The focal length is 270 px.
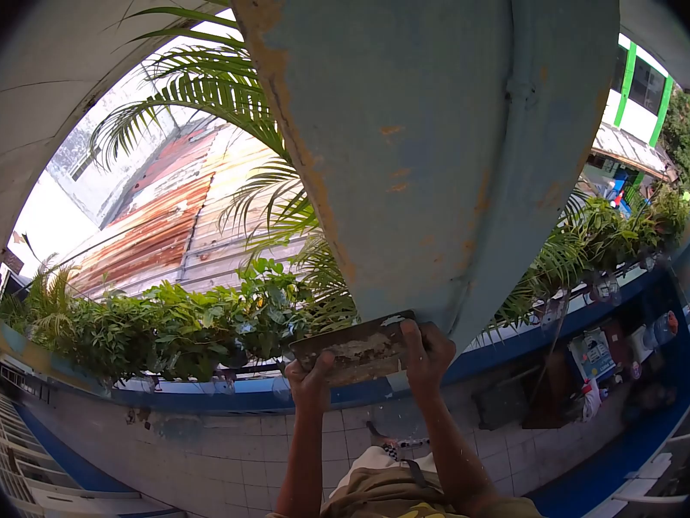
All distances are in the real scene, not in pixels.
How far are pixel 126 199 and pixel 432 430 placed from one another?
8.420 m

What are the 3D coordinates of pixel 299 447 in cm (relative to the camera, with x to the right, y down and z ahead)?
(-7.9, 31.7, 36.0)

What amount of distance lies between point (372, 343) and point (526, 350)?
161.8 centimetres

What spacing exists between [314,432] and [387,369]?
0.567ft

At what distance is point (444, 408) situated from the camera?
1.125ft

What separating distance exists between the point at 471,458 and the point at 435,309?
274 millimetres

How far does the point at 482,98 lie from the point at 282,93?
11.3 centimetres

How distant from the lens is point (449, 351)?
13.55 inches

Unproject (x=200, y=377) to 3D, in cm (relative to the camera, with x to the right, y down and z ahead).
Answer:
(-83.8, 67.8, 126.1)

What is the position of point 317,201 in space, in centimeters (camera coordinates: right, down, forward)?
(-1.8, -3.8, 17.4)

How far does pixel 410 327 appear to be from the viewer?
0.354 meters

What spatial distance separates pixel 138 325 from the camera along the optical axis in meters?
1.091

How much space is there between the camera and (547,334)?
4.064ft

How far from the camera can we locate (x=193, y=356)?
111.0 cm

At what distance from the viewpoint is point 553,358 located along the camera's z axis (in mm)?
1308

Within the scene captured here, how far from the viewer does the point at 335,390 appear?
7.107 ft

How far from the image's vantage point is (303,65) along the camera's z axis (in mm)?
100
